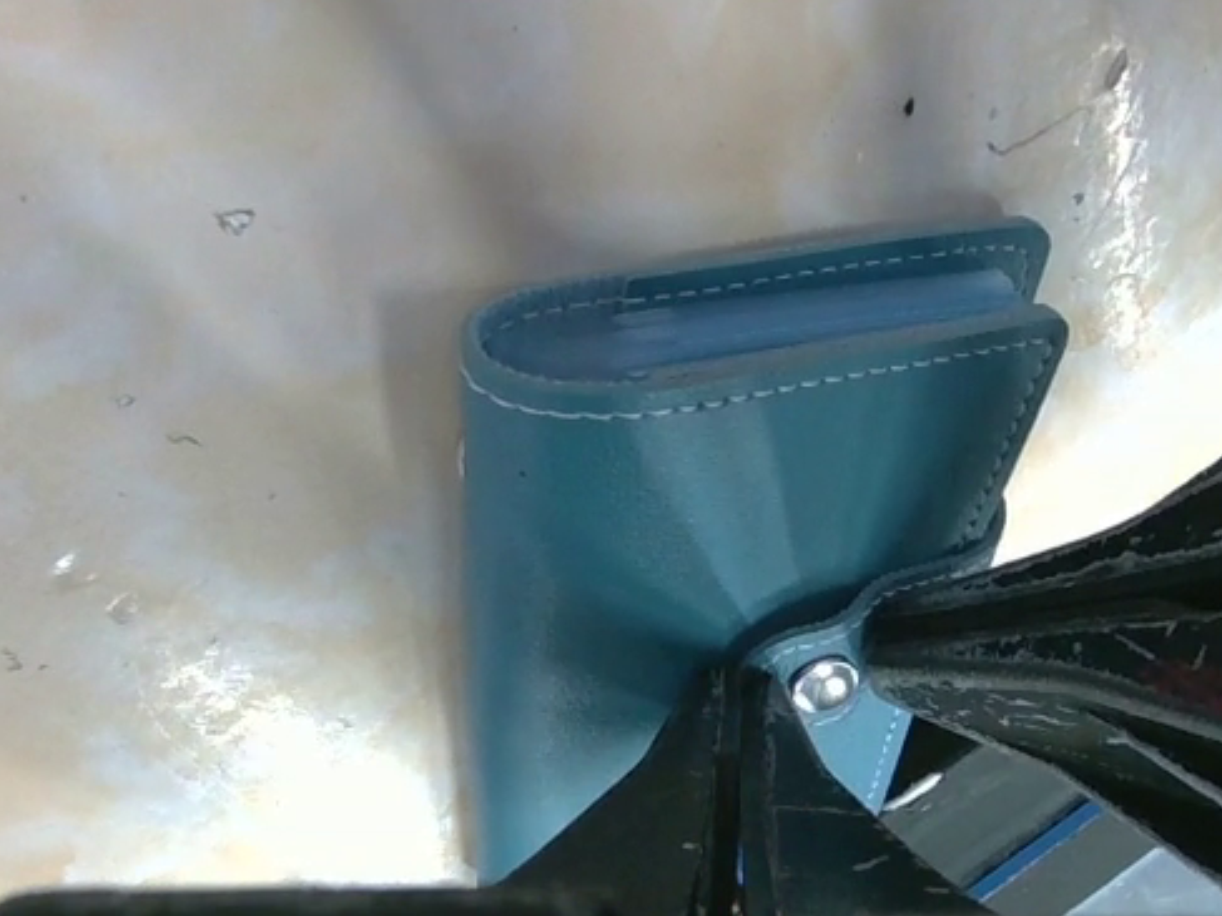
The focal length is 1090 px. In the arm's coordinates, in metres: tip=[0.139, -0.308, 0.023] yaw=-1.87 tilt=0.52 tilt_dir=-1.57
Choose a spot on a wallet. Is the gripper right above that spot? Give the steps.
Wallet: at (751, 412)
Going straight down, the gripper lands at: (681, 630)
Gap right in the picture ≈ 0.000 m
Gap up in the picture ≈ 0.048 m
Picture right, in the arm's axes = (cos(yaw), sin(yaw)) = (cos(-1.87), sin(-1.87)) = (-0.295, -0.956)
Picture up, in the arm's axes = (-sin(yaw), cos(yaw)) = (0.956, -0.295)
Move = gap right · picture right + gap up · picture up = 0.000 · (-0.295, -0.956) + 0.048 · (0.956, -0.295) = (0.046, -0.014) m
Target = tip + move = (0.139, -0.308) + (0.046, -0.014) = (0.185, -0.322) m
Distance to move = √(0.046² + (-0.014)²) = 0.048 m
Lined up (within 0.02 m)? 0.048 ≥ 0.02, so no
